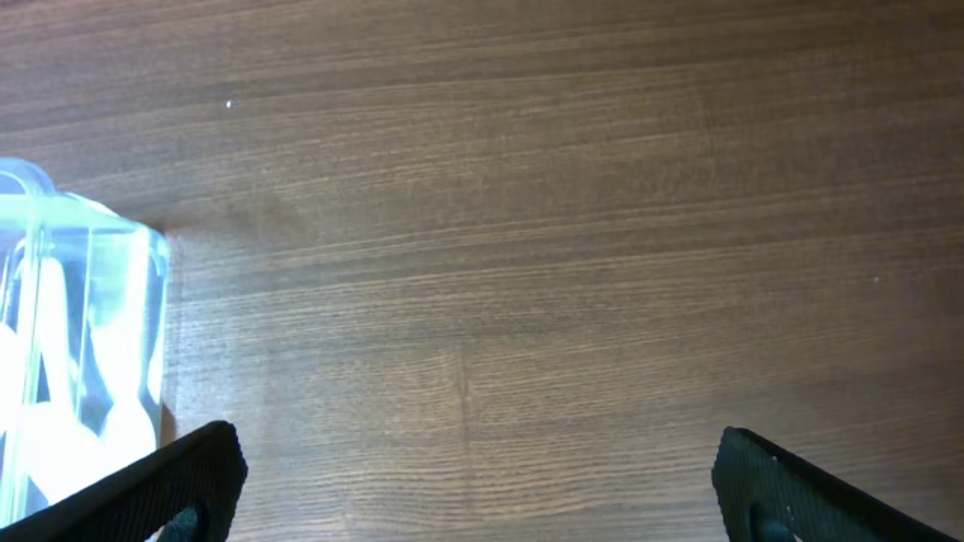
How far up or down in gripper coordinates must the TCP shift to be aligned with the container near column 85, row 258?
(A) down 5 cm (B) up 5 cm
A
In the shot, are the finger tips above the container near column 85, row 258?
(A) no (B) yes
A
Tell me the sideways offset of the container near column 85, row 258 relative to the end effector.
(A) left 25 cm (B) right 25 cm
A
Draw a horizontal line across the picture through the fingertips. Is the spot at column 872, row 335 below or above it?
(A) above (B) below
A
